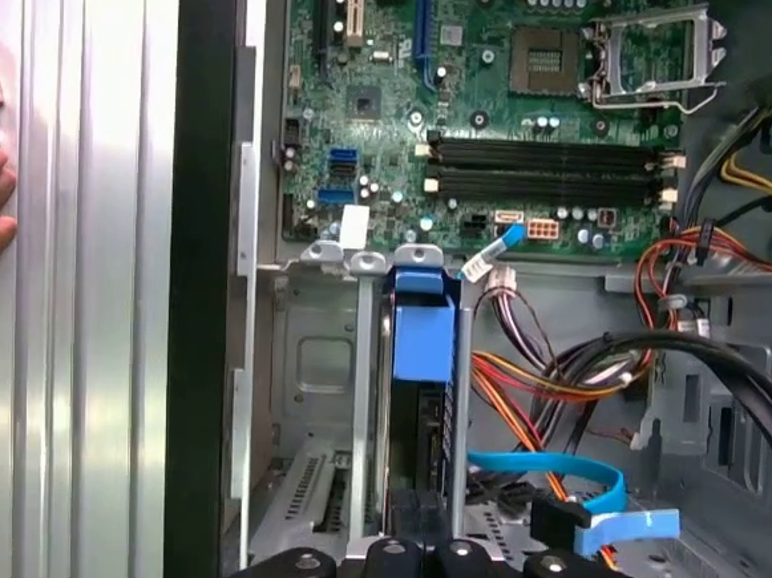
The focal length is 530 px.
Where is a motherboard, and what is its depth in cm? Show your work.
Location: (441, 108)
Edge pixels: (285, 108), (681, 122)
Apparent size = √((681 − 285)² + (122 − 108)²) = 396 px
Real size ≈ 24.2 cm
Depth = focal length × real size ÷ apparent size = 530 × 24.2 ÷ 396 = 32.4 cm
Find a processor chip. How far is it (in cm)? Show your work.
Location: (545, 53)
Edge pixels: (544, 93), (546, 27)
Apparent size = √((546 − 544)² + (93 − 27)²) = 66 px
Real size ≈ 3.9 cm
Depth = focal length × real size ÷ apparent size = 530 × 3.9 ÷ 66 = 31.3 cm
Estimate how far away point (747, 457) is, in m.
0.310
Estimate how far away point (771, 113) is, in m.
0.317
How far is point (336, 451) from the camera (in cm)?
33.6
